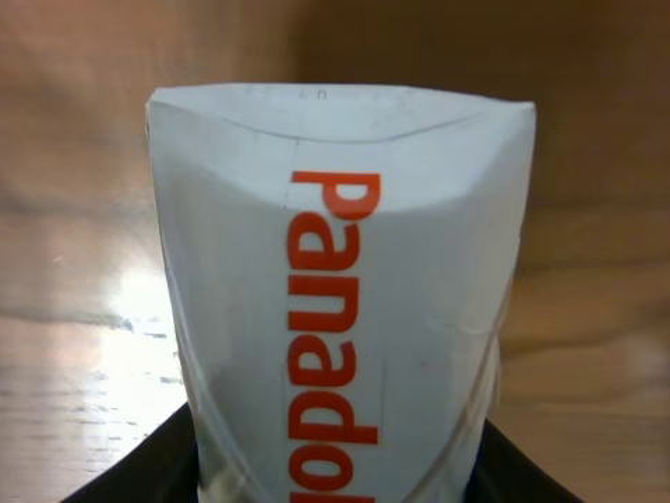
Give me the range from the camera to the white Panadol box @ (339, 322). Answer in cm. 5.9 cm
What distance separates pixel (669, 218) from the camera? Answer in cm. 12.7 cm
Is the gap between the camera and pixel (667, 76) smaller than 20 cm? yes
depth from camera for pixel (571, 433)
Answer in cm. 14.7 cm
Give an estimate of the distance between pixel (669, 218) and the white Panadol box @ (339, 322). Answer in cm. 11.7 cm
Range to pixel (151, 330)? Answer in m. 0.126 m
